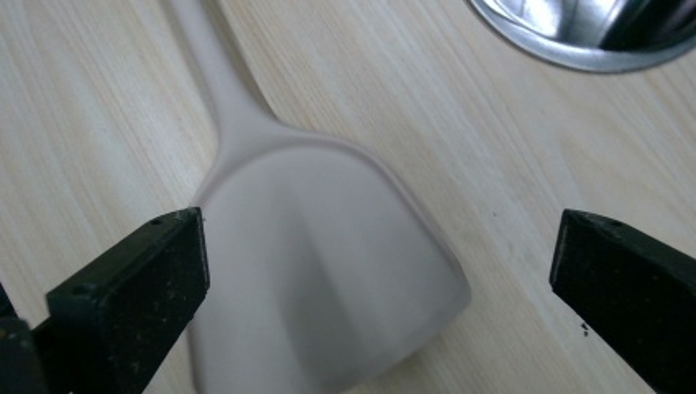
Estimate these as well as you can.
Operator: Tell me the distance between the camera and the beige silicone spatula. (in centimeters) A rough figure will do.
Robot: 15 centimeters
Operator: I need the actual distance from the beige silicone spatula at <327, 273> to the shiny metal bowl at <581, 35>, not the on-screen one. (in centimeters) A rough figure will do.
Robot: 16 centimeters
